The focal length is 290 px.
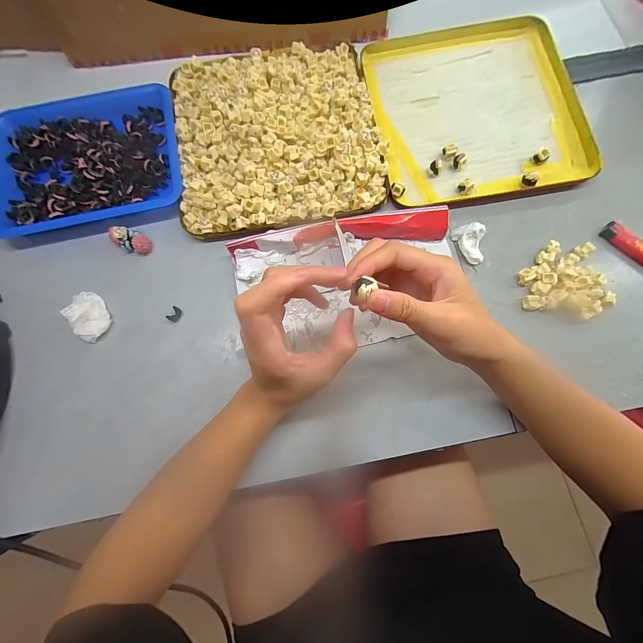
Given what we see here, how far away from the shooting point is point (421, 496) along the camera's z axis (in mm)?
413

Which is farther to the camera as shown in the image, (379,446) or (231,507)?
(231,507)

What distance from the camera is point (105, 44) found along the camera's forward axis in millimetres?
367

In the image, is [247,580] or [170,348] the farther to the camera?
[247,580]

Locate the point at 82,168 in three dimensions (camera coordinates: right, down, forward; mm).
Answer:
(-269, -172, 324)

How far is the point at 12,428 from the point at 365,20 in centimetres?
62.4

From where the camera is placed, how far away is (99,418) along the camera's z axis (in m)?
0.29

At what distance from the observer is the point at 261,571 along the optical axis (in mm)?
372

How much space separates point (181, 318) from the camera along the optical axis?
1.023ft

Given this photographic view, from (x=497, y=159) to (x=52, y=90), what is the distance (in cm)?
61.1

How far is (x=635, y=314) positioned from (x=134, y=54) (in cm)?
67.5

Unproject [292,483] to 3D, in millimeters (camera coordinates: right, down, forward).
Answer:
(-42, 238, 423)

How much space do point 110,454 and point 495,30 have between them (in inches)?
26.87

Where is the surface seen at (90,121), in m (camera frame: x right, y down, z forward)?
(-0.280, -0.243, 0.350)

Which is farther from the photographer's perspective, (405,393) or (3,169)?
(3,169)

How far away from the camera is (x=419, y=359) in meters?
0.30

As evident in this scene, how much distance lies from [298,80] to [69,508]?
1.732 ft

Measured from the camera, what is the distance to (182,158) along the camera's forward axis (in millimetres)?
332

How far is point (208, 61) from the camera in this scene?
358mm

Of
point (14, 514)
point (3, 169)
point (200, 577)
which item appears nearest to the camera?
point (14, 514)

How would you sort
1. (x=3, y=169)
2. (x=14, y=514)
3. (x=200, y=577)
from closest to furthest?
(x=14, y=514) → (x=3, y=169) → (x=200, y=577)

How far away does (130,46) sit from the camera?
372mm

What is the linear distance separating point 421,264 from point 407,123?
0.26 meters
